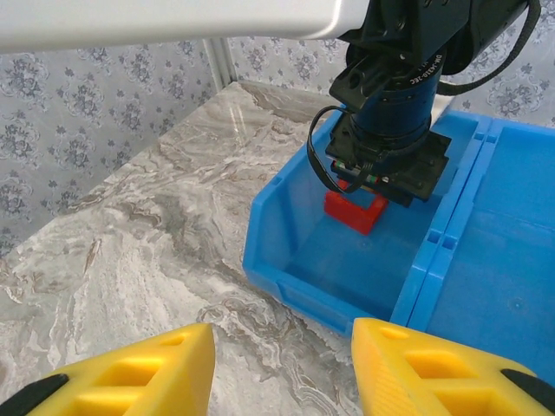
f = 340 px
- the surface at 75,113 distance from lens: 52.6 cm.
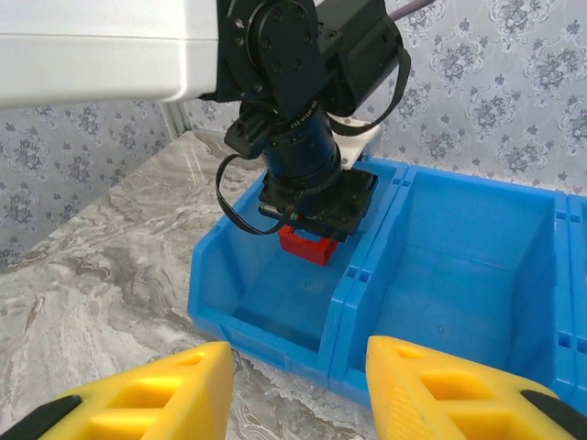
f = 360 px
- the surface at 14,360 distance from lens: 39.3 cm.
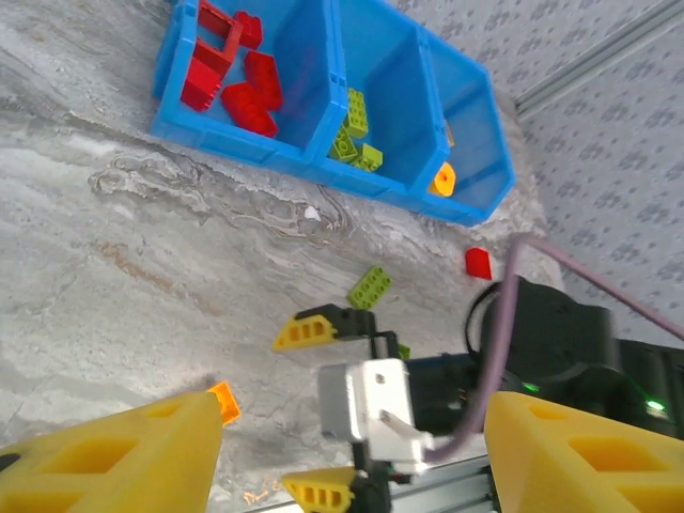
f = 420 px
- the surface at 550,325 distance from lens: 21.9 cm.
